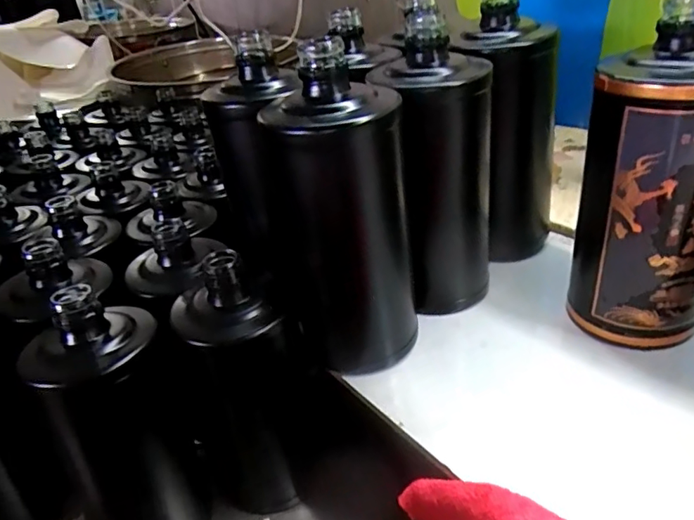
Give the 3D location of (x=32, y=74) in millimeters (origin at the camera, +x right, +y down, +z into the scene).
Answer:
(-608, -360, 1006)

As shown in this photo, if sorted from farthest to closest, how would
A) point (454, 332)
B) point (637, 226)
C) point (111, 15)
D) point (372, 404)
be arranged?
point (111, 15)
point (454, 332)
point (372, 404)
point (637, 226)

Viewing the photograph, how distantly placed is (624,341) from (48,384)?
0.349 m

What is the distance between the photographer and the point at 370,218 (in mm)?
301

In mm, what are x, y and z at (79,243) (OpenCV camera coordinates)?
(-222, -14, 432)

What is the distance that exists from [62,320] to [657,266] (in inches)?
13.52

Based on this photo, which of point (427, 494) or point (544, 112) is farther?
point (544, 112)

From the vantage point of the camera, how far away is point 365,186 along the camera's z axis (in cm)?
28.6

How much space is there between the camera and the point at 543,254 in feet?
1.449

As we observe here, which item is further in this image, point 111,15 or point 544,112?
point 111,15

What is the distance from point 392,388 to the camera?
0.330 metres

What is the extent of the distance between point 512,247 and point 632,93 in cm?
17.8

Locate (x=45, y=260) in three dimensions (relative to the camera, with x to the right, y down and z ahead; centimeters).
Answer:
(-20.8, 0.0, 35.9)

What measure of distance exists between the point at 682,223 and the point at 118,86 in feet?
2.565

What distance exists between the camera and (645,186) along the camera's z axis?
280mm

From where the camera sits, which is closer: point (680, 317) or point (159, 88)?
point (680, 317)

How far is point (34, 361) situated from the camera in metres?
0.296

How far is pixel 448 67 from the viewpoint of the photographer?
0.313 m

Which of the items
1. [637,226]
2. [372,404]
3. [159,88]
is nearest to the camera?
[637,226]

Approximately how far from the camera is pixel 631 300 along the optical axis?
1.042 feet

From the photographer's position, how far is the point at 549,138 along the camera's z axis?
0.396 meters

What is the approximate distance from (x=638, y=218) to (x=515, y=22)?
16.4 cm

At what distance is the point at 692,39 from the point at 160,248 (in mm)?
346
